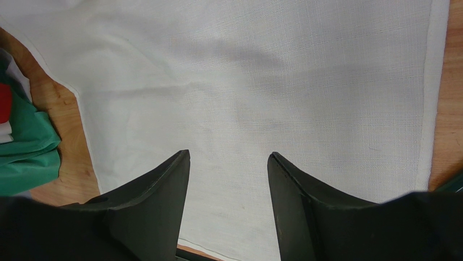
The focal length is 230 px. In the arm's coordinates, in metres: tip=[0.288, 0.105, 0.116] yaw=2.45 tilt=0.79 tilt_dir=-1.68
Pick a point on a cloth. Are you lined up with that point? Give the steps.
Cloth: at (233, 80)
Spot straight below the gripper: (279, 124)
Offset right in the image: about -0.051 m
Offset up in the image: about 0.044 m
Image right, in the arm's axes = (cos(yaw), sin(yaw)) = (cos(2.45), sin(2.45)) = (-0.770, 0.638)
Image up, in the arm's axes = (-sin(yaw), cos(yaw)) = (-0.638, -0.770)
Move = offset right * image right + offset up * image up = -0.051 * (-0.770, 0.638) + 0.044 * (-0.638, -0.770) = (0.011, -0.066) m
Goal = tip + move = (0.288, 0.105) + (0.011, -0.066) = (0.299, 0.039) m
Distance to move = sqrt(0.011^2 + (-0.066)^2) = 0.067 m
Lined up (within 0.02 m)? 0.067 >= 0.02, so no
